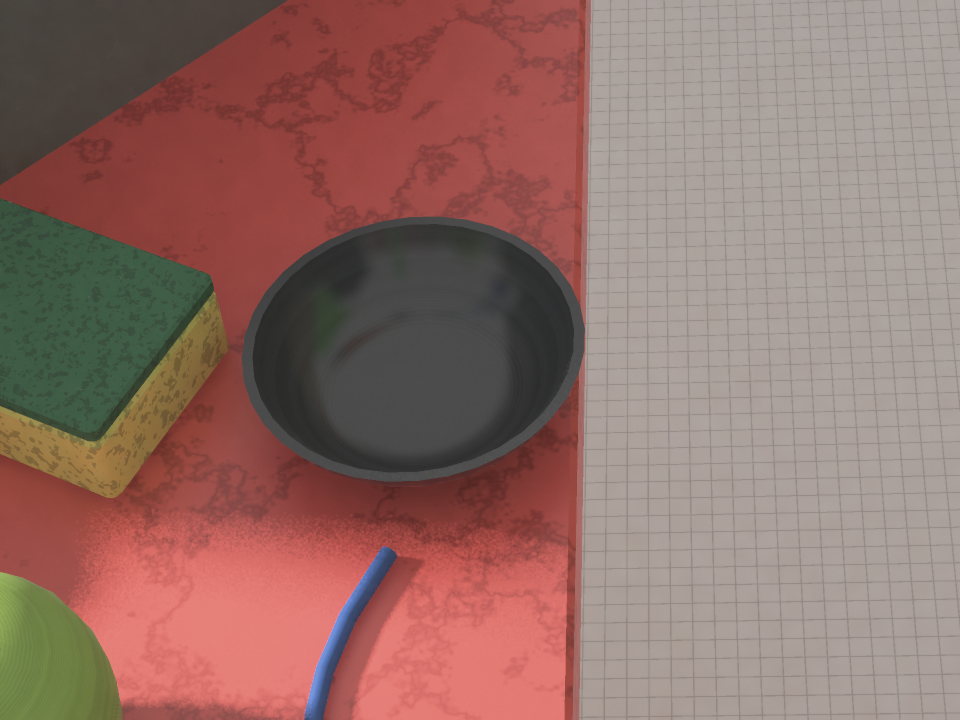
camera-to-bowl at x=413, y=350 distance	28.4 inches
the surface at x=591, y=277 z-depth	68.2 inches
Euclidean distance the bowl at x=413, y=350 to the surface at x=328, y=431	1.5 inches
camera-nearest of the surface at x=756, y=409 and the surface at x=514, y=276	the surface at x=514, y=276
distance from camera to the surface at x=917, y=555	61.6 inches
